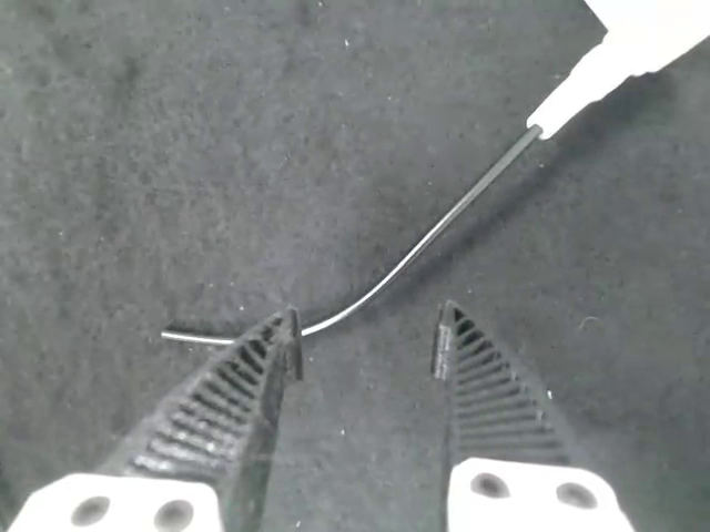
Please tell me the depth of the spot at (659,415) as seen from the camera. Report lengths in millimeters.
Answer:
about 143 millimeters
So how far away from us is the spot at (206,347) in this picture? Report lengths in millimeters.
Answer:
about 157 millimeters
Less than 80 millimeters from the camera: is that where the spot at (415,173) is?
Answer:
no
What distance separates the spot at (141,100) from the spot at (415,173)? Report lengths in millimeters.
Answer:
about 88 millimeters
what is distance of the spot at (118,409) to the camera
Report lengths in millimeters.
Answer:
about 161 millimeters
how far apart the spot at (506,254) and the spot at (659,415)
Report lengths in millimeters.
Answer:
about 62 millimeters
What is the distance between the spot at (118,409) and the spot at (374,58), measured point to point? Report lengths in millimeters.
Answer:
about 135 millimeters
